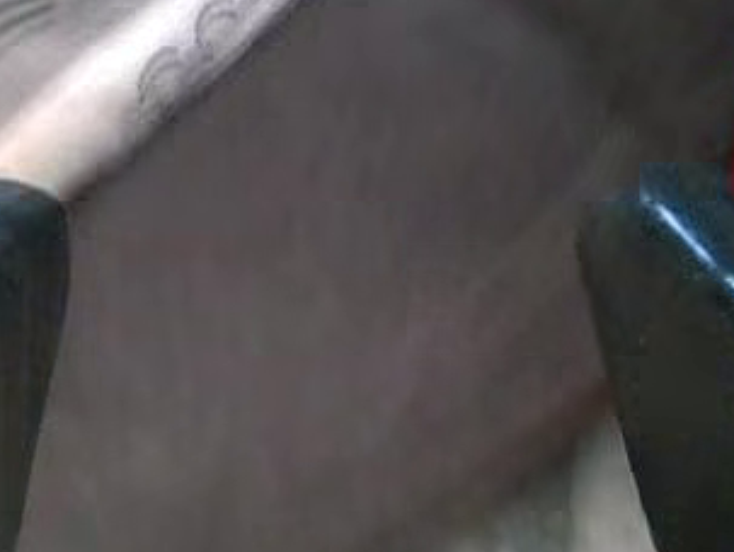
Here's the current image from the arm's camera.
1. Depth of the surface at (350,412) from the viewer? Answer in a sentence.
The depth at the surface at (350,412) is 22.3 in.
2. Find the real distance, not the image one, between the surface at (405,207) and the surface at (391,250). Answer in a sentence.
Taking depth into account, the surface at (405,207) and the surface at (391,250) are 1.1 in apart.
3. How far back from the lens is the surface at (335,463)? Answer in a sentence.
As far as I can tell, the surface at (335,463) is 22.6 in from the camera.
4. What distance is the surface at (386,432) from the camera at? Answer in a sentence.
The picture puts the surface at (386,432) at a depth of 23.0 in.
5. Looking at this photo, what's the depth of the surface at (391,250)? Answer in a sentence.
In this image, the depth of the surface at (391,250) is roughly 22.2 in.
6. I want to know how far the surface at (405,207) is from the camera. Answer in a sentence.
The estimated depth of the surface at (405,207) from the camera is 22.4 in.
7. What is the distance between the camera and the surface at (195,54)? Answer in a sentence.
The range from the camera to the surface at (195,54) is 22.4 in.
